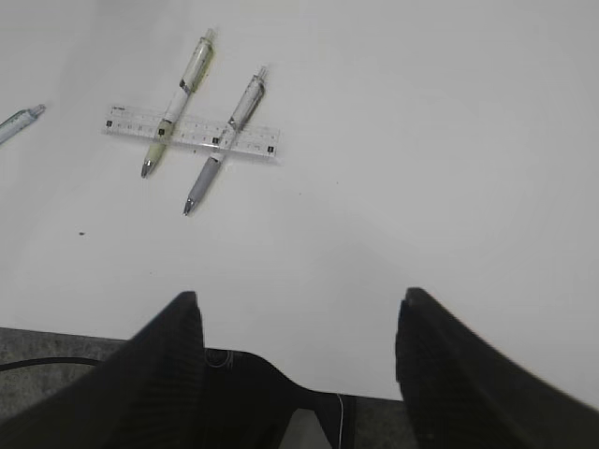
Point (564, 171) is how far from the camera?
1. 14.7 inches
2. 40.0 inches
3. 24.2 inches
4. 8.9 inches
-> 1
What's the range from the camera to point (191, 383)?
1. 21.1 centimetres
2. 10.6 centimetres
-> 2
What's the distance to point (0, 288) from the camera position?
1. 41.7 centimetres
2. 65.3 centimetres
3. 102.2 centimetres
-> 1
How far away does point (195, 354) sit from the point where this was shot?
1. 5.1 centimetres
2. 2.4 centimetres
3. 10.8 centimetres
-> 3
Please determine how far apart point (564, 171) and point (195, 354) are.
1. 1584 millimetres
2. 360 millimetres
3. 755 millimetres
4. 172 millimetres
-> 2
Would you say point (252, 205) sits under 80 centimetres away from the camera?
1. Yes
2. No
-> 1
